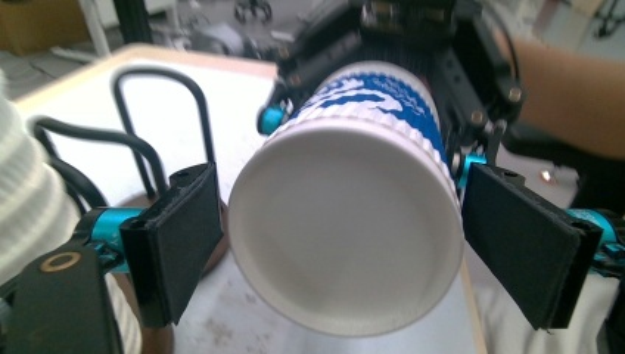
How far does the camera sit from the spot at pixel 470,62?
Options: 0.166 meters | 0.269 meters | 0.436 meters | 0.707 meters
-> 0.166 meters
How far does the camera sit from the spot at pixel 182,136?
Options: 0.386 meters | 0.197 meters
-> 0.386 meters
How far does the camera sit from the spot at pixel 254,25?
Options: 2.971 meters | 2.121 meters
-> 2.971 meters
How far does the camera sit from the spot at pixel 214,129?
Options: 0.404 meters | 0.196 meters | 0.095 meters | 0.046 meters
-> 0.404 meters
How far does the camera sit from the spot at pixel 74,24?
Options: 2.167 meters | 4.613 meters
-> 2.167 meters
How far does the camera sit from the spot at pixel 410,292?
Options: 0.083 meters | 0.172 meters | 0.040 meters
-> 0.083 meters
